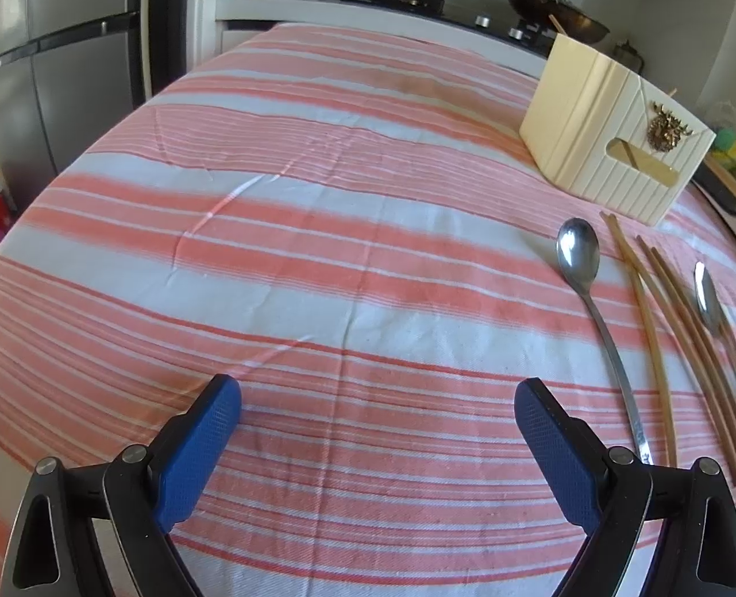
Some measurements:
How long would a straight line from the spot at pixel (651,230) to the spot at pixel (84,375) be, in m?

Approx. 0.427m

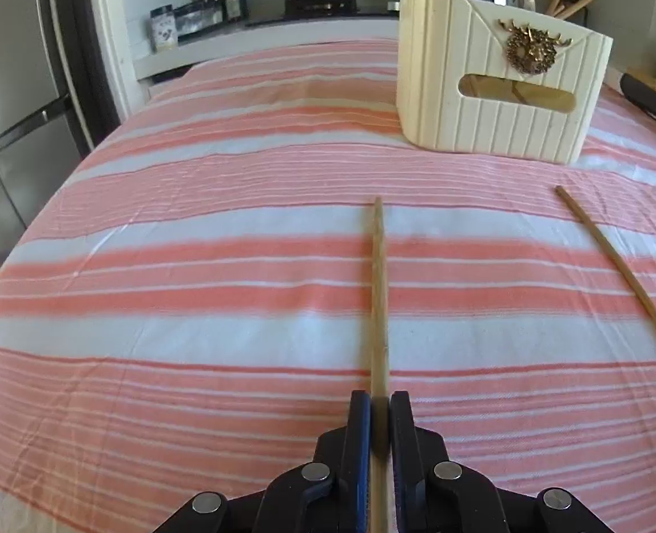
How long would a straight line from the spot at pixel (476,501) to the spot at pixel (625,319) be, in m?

Approx. 0.147m

